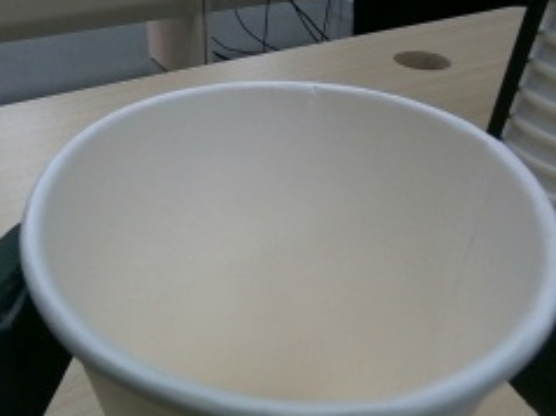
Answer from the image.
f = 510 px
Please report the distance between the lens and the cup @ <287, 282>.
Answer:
12.7cm
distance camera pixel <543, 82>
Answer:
20.4cm
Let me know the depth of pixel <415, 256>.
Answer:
10.1cm
